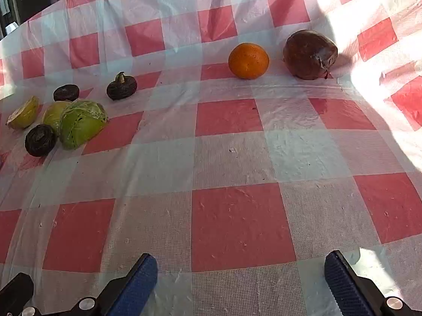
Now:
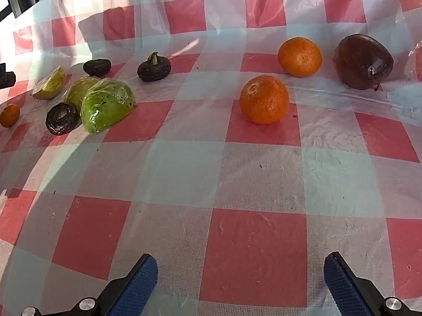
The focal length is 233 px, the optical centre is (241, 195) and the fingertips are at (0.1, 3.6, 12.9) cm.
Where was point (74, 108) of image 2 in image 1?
[51, 129]
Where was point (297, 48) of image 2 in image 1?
[244, 53]
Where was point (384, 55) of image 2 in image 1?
[329, 44]
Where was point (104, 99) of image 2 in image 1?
[80, 115]
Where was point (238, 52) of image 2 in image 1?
[196, 65]
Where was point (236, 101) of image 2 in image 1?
[200, 104]
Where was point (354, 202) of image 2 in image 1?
[320, 167]
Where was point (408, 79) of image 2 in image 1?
[353, 62]
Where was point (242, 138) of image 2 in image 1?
[209, 131]
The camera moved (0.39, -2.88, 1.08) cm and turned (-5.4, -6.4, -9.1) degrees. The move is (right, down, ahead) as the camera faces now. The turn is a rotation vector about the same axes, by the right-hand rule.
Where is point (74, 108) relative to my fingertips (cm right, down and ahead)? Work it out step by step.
Match in image 1: (51, 129)
Lens distortion: too large to triangulate
Depth by eye: about 18.3 cm
Right of the camera: about -17.4 cm
Down from the camera: about -9.1 cm
Offset = (right, down, depth) - fingertips = (-17.4, -9.1, 18.3) - (0.1, 3.6, 12.9) = (-17.5, -12.7, 5.4) cm
If I closed now, would that point be between the fingertips? no
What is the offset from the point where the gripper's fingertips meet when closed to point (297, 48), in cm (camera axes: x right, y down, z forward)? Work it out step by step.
Match in image 1: (244, 53)
Lens distortion: noticeable, but triangulation still works here
Without the rotation = (244, 53) rotated by (5.4, 6.4, 9.1) degrees = (297, 23)
Parallax in y = 23 - 48 = -25 px
Pixels from centre = 23 - 195 = -172 px
Depth = (focal length * move down - pixels from centre * move ahead) / parallax = (233 * (-2.88) - (-172) * 1.08) / (-25) = (-671.04 - (-185.76)) / (-25) = -485.28 / (-25) = 19.4 cm
Right of the camera: about 5.6 cm
Down from the camera: about -14.7 cm
Offset = (right, down, depth) - fingertips = (5.6, -14.7, 19.4) - (0.1, 3.6, 12.9) = (5.5, -18.3, 6.5) cm
If I closed now, would that point be between the fingertips? no
